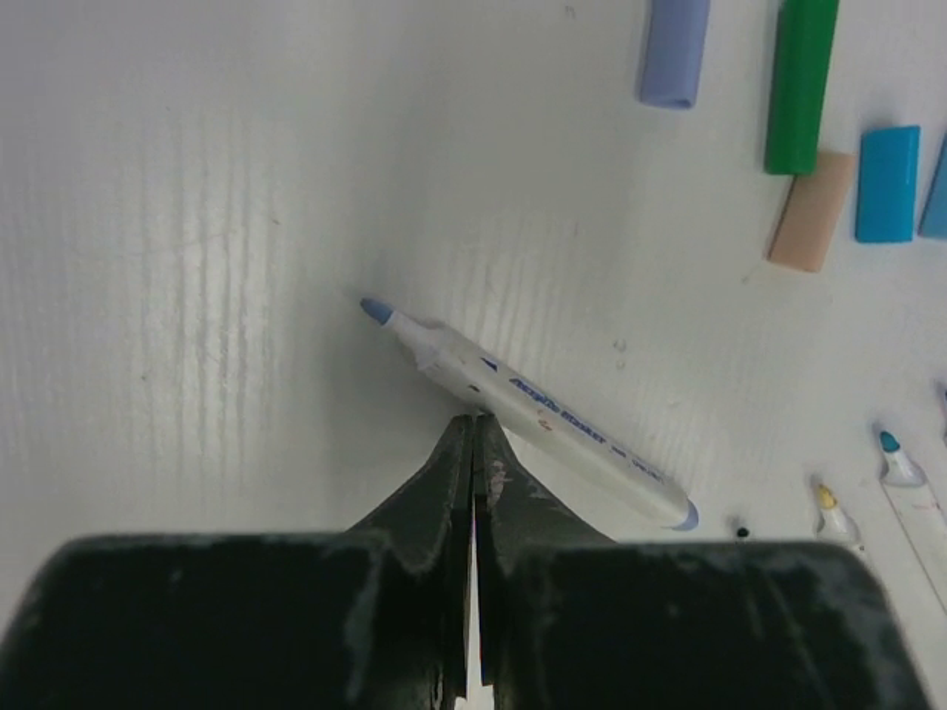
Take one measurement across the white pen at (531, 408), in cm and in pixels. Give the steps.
Physical span ≈ 1.2 cm
Edge pixels: (516, 432), (542, 393)
Span in pixels = √((542 − 516)² + (432 − 393)²) = 47 px
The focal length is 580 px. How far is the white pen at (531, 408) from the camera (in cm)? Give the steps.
Depth = focal length × physical span / span in pixels = 580 × 1.2 / 47 = 14.8 cm
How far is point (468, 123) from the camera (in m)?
0.131
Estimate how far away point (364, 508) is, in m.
0.150
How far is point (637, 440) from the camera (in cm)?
16.3
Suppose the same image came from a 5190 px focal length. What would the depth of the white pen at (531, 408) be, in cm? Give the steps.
Depth = focal length × physical span / span in pixels = 5190 × 1.2 / 47 = 132.5 cm
